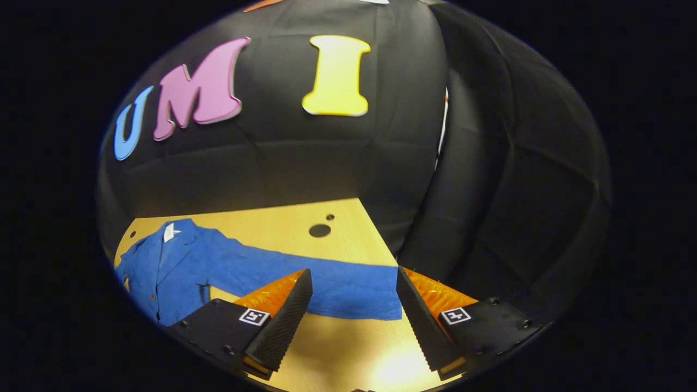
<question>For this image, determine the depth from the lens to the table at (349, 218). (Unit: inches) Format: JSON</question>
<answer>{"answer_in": 19.3}</answer>
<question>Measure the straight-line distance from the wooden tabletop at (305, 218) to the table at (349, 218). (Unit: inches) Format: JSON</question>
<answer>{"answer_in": 4.9}</answer>
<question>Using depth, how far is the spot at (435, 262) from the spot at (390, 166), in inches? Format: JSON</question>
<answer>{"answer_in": 20.6}</answer>
